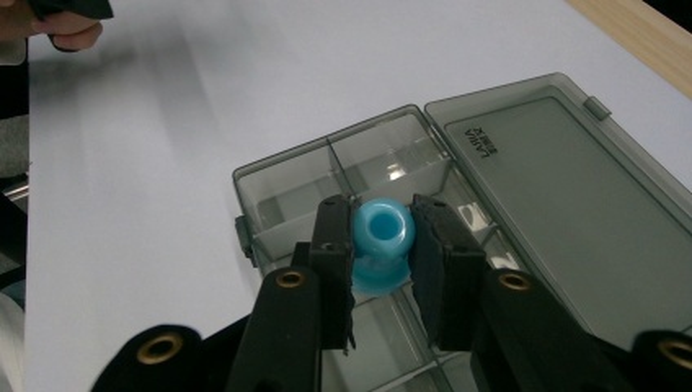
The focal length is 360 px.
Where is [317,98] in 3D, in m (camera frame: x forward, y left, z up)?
(0.306, 0.024, 0.083)

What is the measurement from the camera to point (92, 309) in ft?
0.751

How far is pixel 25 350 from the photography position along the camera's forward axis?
0.720ft

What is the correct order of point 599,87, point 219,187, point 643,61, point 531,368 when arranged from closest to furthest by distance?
point 531,368
point 219,187
point 599,87
point 643,61

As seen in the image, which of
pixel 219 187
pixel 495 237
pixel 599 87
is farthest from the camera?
pixel 599 87

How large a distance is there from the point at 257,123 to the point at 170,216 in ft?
0.329

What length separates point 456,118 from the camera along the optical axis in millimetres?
258

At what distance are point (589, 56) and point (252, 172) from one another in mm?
304

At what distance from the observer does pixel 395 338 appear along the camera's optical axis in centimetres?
20.7

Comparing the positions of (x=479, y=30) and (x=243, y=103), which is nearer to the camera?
(x=243, y=103)

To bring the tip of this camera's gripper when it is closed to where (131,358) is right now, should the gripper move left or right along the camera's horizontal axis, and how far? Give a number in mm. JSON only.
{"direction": "left", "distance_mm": 41}

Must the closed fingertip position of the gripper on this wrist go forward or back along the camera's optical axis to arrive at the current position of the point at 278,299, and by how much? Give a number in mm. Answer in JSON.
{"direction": "back", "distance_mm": 53}

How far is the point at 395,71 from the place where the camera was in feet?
1.034

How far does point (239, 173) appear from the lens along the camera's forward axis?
0.730ft

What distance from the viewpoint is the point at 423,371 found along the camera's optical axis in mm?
195

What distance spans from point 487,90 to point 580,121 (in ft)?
0.251

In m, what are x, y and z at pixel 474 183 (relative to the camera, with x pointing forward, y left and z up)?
(0.213, -0.077, 0.007)

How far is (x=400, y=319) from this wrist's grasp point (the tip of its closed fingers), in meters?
0.122

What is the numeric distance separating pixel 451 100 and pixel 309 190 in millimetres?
121

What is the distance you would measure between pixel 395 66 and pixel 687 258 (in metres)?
0.247

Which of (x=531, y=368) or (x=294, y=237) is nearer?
(x=531, y=368)

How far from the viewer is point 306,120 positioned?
0.294m

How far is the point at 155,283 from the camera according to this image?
0.235 meters

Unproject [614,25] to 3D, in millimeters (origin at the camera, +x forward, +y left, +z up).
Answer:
(349, -266, 169)

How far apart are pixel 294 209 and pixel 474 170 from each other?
0.126 metres

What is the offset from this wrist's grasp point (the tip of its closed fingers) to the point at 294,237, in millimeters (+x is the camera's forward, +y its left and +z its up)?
(105, 40, -19)
